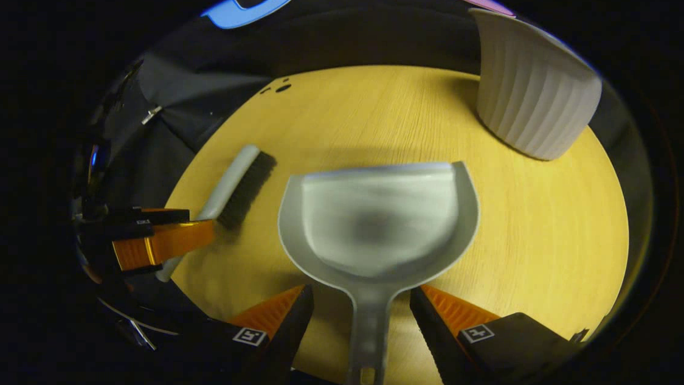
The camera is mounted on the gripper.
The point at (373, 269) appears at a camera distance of 16.3 cm.
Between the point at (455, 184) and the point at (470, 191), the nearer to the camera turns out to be the point at (470, 191).
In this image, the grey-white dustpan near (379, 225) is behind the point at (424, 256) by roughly 2.9 cm.
